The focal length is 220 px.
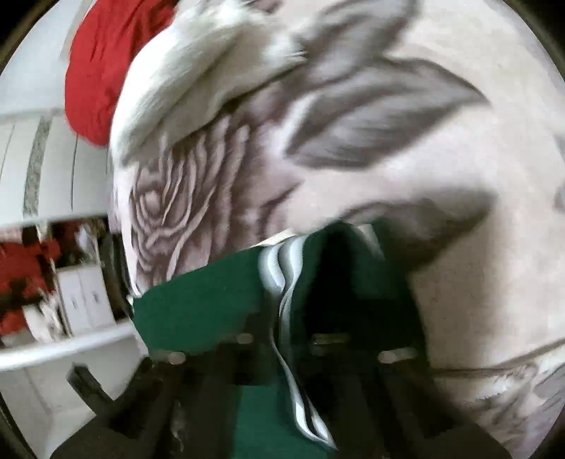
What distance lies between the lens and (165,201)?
31.2 cm

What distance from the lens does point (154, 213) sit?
1.132 feet

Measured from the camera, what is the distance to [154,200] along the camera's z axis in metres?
0.339
